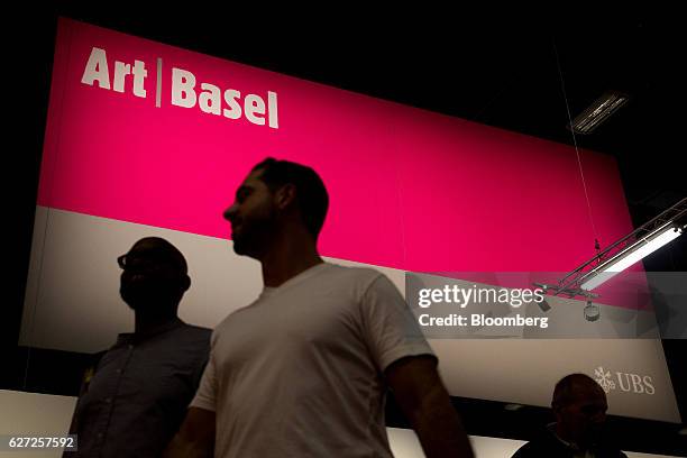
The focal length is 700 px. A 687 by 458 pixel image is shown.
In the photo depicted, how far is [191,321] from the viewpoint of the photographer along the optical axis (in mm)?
3258

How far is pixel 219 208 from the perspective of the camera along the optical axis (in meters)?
3.68

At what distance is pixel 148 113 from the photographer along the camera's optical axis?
3812mm

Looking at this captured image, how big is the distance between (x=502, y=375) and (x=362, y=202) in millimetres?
1321

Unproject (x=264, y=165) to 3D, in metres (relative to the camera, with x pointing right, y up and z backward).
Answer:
(-0.19, 0.15, -1.68)

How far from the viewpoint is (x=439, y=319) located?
4035 millimetres

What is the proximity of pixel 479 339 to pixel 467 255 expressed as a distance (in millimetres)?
536

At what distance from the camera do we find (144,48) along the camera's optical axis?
4.07m

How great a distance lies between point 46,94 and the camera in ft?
12.7

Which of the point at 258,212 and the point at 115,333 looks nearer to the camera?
the point at 258,212

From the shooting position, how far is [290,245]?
153cm

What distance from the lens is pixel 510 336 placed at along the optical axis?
14.0 feet

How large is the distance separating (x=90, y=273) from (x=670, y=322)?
3862 mm

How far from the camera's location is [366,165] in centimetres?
435

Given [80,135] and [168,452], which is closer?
[168,452]

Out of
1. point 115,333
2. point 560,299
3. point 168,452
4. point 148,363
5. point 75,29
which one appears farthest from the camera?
point 560,299

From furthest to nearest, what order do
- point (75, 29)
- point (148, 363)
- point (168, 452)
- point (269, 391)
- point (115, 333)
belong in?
point (75, 29) > point (115, 333) > point (148, 363) > point (168, 452) > point (269, 391)

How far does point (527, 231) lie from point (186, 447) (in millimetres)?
3595

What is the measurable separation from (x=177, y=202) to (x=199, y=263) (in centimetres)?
36

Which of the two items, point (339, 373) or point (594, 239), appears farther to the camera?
point (594, 239)

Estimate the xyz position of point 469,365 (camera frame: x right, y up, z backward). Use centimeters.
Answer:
(73, -79, -403)

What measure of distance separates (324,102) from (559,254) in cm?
189

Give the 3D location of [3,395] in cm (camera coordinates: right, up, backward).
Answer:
(-139, -68, -286)
